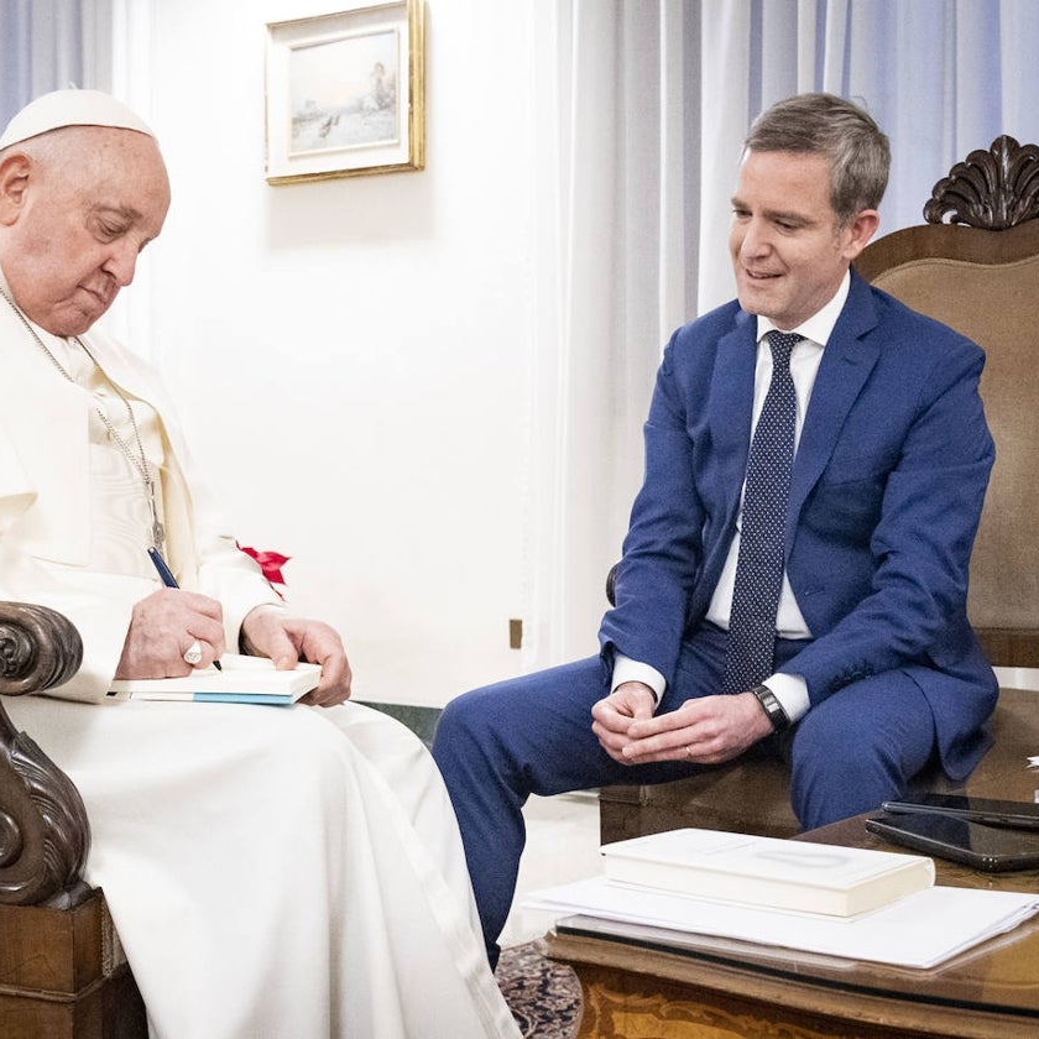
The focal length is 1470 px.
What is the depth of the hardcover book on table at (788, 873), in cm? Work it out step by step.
Edge pixels: (601, 850), (927, 889)
Physical size ≈ 31.9 cm
Size in the image = √((927 - 601)² + (889 - 850)²) = 328 px
Depth = focal length × physical size / size in the image = 1470 × 31.9 / 328 = 143.0 cm
